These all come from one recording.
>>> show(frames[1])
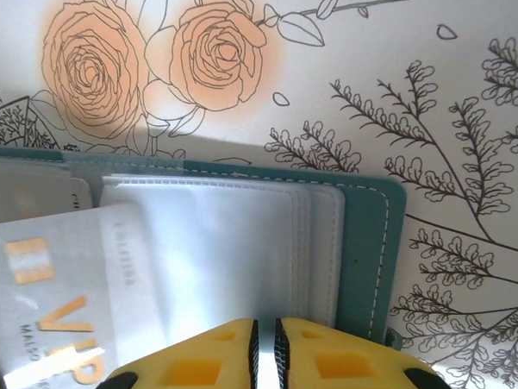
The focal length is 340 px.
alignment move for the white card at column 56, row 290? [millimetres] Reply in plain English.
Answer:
Shift 57 millimeters left and 13 millimeters up.
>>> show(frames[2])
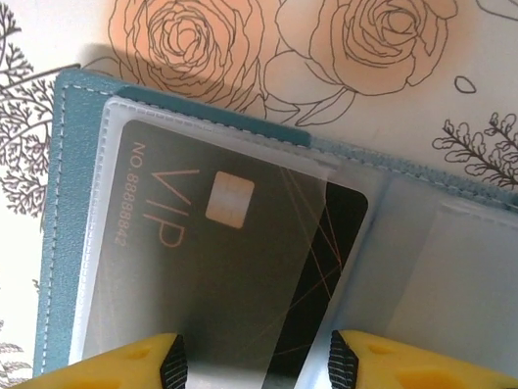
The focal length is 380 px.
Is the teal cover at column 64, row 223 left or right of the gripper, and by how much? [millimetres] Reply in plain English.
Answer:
48 millimeters left or so.
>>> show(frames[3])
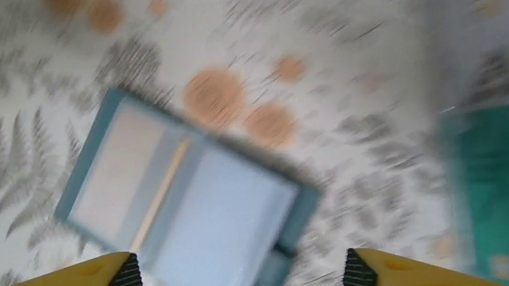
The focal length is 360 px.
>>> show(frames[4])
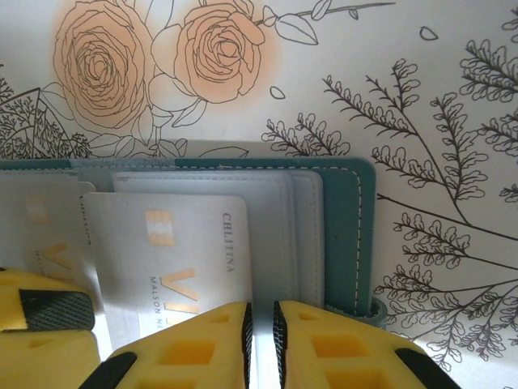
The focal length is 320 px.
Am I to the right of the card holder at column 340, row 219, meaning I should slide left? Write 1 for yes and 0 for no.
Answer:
0
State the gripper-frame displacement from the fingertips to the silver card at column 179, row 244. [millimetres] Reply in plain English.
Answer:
25 millimeters left, 19 millimeters up and 9 millimeters forward, gripper frame.
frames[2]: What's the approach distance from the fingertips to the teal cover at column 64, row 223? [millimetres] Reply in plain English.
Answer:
14 millimeters more.
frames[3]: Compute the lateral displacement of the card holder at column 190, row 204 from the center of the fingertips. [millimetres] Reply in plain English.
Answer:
I'd say 30 millimeters left.
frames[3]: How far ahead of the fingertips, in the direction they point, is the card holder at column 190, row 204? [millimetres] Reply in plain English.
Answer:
The card holder at column 190, row 204 is 114 millimeters ahead.
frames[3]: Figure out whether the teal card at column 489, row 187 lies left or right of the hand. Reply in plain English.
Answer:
I'd say right.
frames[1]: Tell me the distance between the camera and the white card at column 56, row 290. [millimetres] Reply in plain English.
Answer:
Looks like 89 millimeters.
